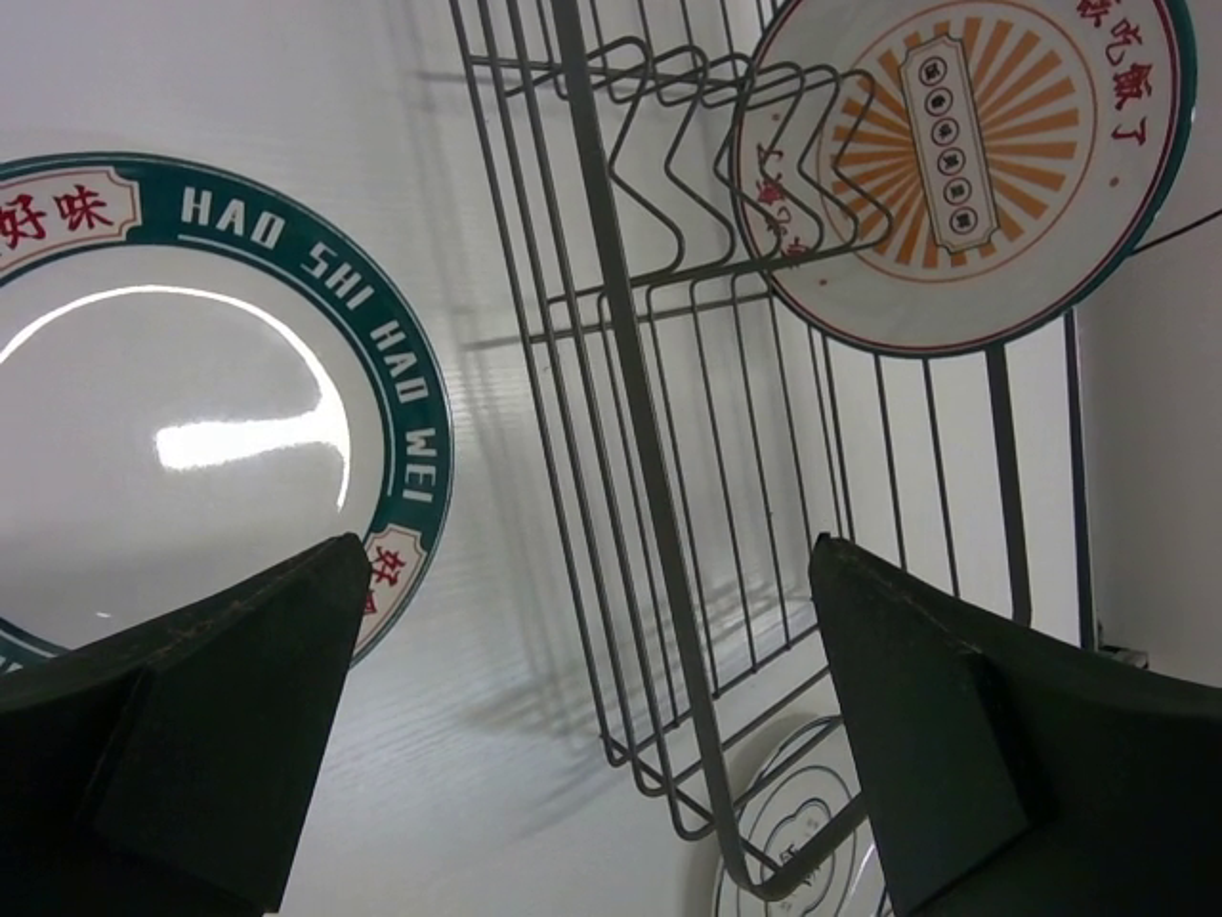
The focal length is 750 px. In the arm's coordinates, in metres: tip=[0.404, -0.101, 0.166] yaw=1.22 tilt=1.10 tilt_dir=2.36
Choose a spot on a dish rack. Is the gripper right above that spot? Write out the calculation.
Dish rack: pixel (701, 419)
Going straight down, the gripper lands at: (324, 537)
Offset right in the picture ~ 0.193 m
Offset up in the picture ~ 0.057 m
Picture right, in the arm's axes = (cos(yaw), sin(yaw)) = (cos(1.22), sin(1.22)) = (0.344, 0.939)
Picture up, in the arm's axes = (-sin(yaw), cos(yaw)) = (-0.939, 0.344)
Move = offset right * picture right + offset up * picture up = 0.193 * (0.344, 0.939) + 0.057 * (-0.939, 0.344) = (0.013, 0.201) m
New position = tip + move = (0.404, -0.101) + (0.013, 0.201) = (0.417, 0.100) m
Length of the move = sqrt(0.013**2 + 0.201**2) = 0.201 m
Lined up (within 0.02 m)? 0.201 >= 0.02, so no
